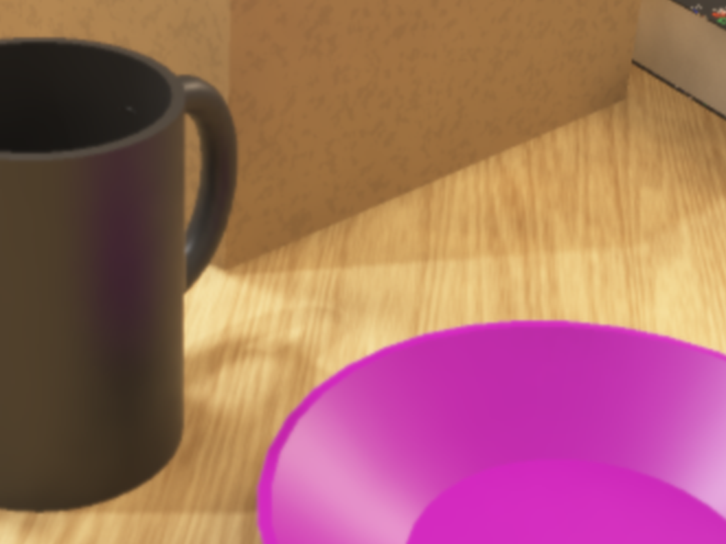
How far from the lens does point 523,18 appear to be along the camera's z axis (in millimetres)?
518

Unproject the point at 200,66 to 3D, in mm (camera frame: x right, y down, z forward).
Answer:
(-45, -58, 437)

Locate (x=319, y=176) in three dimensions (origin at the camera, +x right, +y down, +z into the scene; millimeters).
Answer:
(-13, -29, 475)

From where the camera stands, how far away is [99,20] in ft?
1.525

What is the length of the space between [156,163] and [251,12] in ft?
0.329

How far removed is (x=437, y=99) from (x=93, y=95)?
153 millimetres

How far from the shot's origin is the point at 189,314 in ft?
1.455

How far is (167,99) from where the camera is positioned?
36.0 cm

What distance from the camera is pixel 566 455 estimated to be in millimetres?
390

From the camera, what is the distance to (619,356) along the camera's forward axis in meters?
0.401

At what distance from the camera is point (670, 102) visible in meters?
0.592

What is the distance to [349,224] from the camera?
1.620ft

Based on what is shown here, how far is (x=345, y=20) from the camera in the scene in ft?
1.491

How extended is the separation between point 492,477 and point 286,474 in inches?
2.33

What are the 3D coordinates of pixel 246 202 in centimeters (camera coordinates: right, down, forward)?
(-3.4, -2.0, 45.6)
